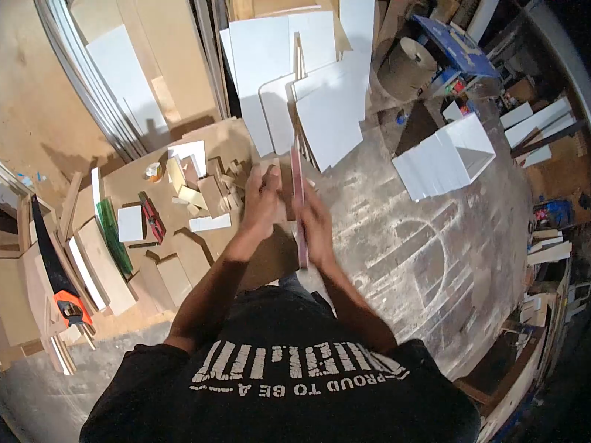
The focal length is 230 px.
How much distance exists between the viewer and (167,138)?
110.6 centimetres

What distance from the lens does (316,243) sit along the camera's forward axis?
0.377 metres

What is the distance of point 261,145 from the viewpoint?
51.39 inches

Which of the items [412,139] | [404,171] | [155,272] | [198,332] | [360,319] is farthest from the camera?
[412,139]

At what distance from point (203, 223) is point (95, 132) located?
3.018 ft

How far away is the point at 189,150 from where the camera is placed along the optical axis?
0.642m

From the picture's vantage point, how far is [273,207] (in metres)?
0.388

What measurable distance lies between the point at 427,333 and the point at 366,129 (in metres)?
1.851

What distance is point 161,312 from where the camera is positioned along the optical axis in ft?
1.779

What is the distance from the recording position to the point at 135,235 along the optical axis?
22.16 inches

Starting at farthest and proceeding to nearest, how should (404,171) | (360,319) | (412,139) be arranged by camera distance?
(412,139), (404,171), (360,319)

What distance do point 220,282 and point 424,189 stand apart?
1.605m

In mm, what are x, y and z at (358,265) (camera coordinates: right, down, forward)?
(457, 313, 1581)

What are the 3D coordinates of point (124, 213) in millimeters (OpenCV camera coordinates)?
(-530, -22, 561)

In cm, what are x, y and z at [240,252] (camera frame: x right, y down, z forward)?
(-9.3, 5.3, 37.3)

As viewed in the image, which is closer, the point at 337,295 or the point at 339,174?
the point at 337,295

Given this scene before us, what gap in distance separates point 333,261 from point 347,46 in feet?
4.697

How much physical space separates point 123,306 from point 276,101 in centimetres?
124.7

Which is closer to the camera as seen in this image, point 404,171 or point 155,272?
point 155,272

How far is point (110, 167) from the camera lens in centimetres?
100.3

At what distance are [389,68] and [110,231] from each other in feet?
7.720

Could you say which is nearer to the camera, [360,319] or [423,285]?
[360,319]

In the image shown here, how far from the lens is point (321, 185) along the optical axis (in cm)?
152.4
